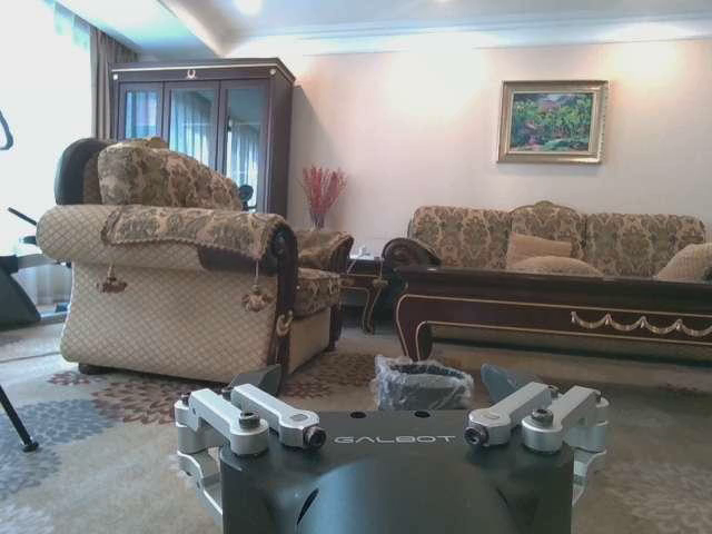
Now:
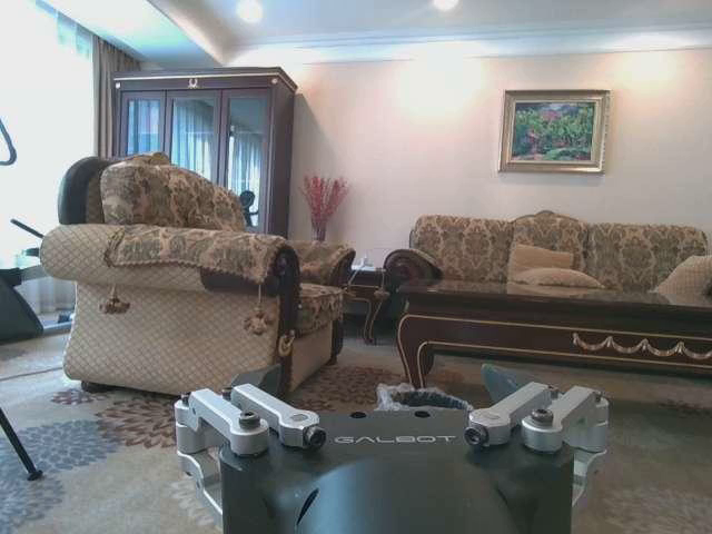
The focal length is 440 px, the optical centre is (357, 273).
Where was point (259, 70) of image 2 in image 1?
[257, 61]
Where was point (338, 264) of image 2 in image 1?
[337, 250]
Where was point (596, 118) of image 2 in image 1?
[594, 109]
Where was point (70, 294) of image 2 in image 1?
[67, 286]
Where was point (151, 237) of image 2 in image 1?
[149, 216]
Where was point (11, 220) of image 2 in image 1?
[9, 209]
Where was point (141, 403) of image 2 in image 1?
[138, 384]
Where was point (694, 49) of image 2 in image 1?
[693, 39]
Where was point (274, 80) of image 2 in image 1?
[272, 71]
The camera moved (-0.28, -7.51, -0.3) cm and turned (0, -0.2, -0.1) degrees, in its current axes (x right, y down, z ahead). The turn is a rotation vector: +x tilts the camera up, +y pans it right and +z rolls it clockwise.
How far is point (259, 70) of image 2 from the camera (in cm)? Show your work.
In image 1: (257, 61)
Lens distortion: small
Without the rotation = (257, 61) rotated by (0, 0.2, 0.1) degrees = (259, 61)
Shift in y = 61 - 70 = -9 px, too small to triangulate
Depth by eye ≈ 339.1 cm
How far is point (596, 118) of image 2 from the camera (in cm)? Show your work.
In image 1: (594, 109)
Lens distortion: small
Without the rotation = (594, 109) rotated by (0, 0.2, 0.1) degrees = (596, 109)
Shift in y = 109 - 118 = -9 px, too small to triangulate
Depth by eye ≈ 337.1 cm
